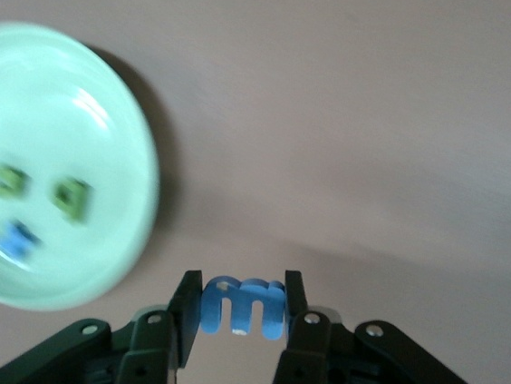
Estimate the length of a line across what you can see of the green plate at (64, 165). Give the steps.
True span ≈ 19.0 cm
Edge pixels: (64, 35), (64, 308)
Apparent span = 308 - 35 = 273 px
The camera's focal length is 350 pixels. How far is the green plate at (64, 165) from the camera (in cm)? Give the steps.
Depth = focal length * true span / apparent span = 350 * 19.0 / 273 = 24.4 cm
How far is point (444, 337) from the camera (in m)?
0.242
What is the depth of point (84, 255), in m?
0.267
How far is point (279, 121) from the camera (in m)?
0.244
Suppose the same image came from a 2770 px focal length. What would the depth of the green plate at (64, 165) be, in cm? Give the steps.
Depth = focal length * true span / apparent span = 2770 * 19.0 / 273 = 192.8 cm
